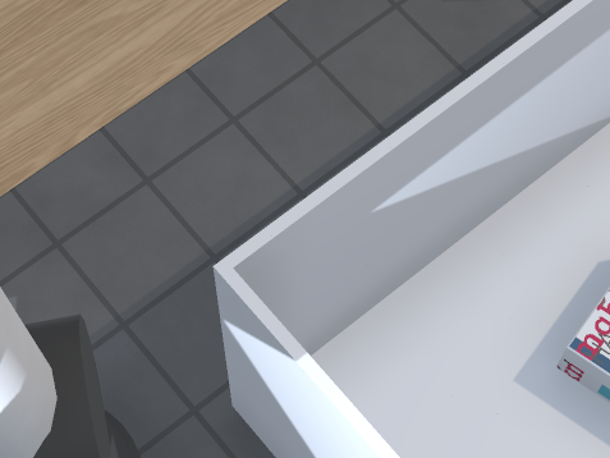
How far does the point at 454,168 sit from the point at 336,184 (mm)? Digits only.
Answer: 97
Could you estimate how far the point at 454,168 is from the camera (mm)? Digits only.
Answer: 616
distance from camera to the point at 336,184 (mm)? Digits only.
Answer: 536
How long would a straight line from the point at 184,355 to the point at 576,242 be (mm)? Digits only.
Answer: 210
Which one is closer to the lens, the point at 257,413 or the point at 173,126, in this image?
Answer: point at 257,413
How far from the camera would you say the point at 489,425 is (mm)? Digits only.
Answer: 668
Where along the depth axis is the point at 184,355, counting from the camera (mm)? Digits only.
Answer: 686
